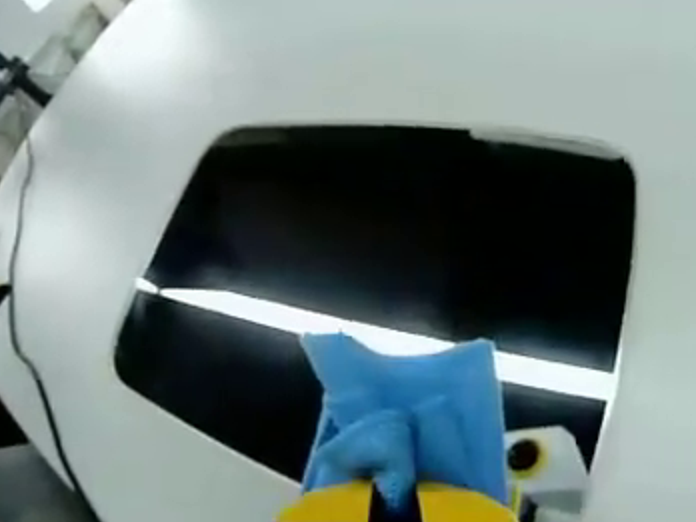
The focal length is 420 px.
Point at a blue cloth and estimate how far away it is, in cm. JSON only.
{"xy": [403, 423], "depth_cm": 10.9}
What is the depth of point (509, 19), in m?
0.205
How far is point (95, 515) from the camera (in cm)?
17.3
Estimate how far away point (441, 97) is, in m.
0.195
